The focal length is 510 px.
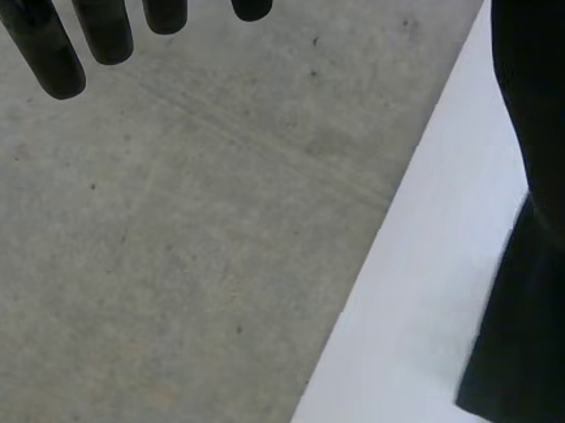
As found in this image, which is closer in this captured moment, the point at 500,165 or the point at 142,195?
the point at 500,165

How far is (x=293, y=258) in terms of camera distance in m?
0.597

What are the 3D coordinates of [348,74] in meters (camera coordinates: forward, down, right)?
(0.619, -0.165, 0.079)

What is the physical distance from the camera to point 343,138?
0.614 m

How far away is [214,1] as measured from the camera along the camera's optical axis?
59.4cm

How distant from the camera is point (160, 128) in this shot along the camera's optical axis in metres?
0.577

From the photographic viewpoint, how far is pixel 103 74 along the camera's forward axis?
567mm

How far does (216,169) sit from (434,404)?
0.351 meters

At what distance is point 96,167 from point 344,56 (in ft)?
1.044

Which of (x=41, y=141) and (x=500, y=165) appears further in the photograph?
(x=41, y=141)

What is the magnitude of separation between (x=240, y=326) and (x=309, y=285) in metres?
0.092

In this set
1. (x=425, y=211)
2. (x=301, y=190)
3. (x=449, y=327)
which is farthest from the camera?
(x=301, y=190)

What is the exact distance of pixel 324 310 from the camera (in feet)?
1.971

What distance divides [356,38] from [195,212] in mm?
286

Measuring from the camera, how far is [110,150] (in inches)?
22.27

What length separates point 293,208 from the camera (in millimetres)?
600

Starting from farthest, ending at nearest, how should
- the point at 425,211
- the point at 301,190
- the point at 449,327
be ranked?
the point at 301,190
the point at 425,211
the point at 449,327

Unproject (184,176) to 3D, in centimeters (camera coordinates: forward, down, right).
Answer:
(57.9, -4.0, -11.2)

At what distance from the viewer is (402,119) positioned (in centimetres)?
62.9

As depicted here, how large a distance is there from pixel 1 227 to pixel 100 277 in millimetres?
119

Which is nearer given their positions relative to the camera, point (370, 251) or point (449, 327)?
point (449, 327)

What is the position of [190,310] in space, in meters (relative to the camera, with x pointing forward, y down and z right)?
(0.574, 0.112, -0.104)

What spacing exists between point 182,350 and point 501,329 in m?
0.372
